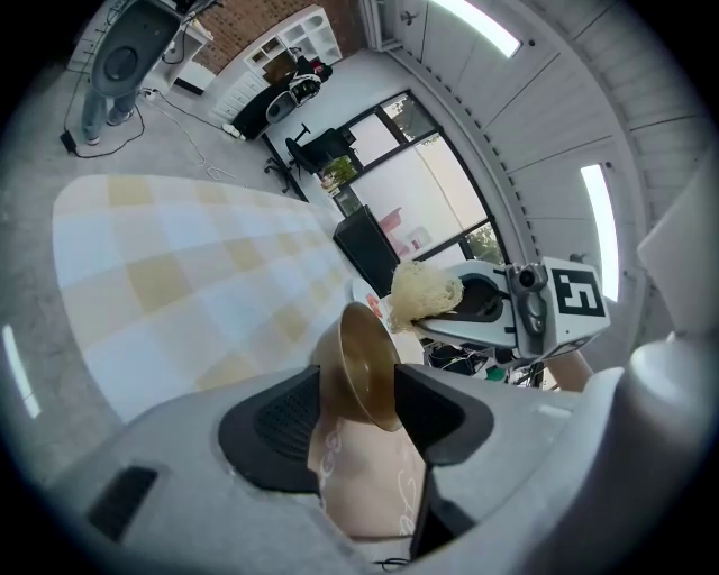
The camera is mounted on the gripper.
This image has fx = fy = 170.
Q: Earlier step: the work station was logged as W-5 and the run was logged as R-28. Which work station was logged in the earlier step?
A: The work station was logged as W-5.
Q: Which is the far one, the brownish bowl seen at (366, 355) or the surface at (324, 171)?
A: the surface at (324, 171)
Q: Depth estimate for the surface at (385, 240), please. I need it in inches.
A: 14.4 inches
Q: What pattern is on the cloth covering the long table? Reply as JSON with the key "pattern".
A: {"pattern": "checked"}
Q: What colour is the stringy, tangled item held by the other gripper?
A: It is a pale yellow or cream colour.
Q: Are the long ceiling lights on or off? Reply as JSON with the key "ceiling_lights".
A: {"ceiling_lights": "on"}
Q: What's the depth to the surface at (431, 172)? I need it in inches.
A: 92.6 inches
